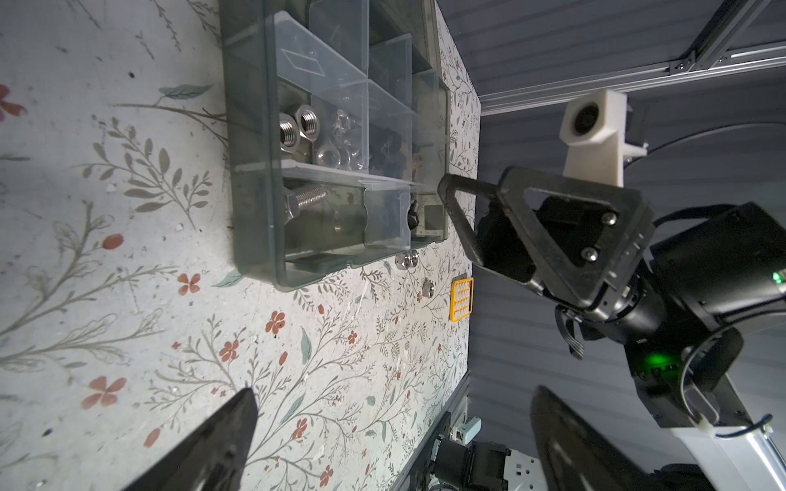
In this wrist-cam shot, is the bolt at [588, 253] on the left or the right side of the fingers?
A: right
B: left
A
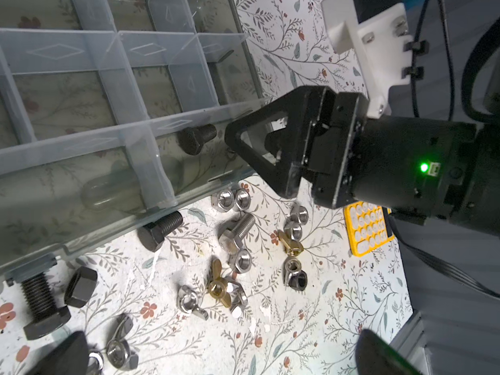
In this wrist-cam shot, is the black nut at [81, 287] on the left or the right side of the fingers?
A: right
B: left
B
